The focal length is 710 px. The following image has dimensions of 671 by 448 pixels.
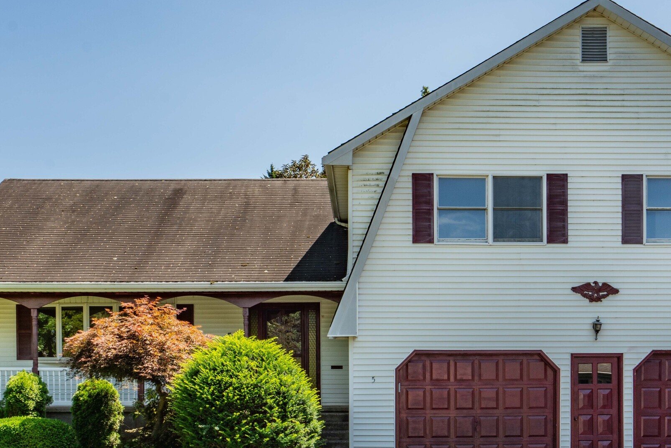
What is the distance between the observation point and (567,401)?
13412mm

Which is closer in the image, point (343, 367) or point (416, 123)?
point (416, 123)

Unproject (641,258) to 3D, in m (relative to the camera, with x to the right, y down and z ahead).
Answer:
(5.94, 0.68, 13.56)

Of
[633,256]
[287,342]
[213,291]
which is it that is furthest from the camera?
[287,342]

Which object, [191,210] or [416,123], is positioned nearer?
[416,123]

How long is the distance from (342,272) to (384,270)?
3.89 m

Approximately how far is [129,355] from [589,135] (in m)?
9.96

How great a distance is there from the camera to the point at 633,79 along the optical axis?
14.0m

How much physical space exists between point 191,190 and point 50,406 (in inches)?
303

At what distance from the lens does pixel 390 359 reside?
13590mm

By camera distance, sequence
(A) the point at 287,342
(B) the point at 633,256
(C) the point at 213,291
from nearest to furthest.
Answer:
1. (B) the point at 633,256
2. (C) the point at 213,291
3. (A) the point at 287,342

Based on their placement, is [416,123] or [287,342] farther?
[287,342]

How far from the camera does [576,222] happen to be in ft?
44.9

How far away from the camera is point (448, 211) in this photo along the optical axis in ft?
45.5

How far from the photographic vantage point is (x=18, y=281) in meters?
17.6

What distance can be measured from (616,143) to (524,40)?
2682mm

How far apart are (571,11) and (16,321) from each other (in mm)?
15719

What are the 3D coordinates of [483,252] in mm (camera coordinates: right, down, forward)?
(2891, 573, 13669)

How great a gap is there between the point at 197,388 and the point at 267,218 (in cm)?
931

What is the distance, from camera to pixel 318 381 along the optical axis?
59.8 ft

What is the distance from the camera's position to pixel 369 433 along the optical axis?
13.5 m

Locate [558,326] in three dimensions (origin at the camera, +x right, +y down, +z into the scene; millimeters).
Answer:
(4325, 1989, 13507)

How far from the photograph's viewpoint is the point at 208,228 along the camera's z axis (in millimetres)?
19966
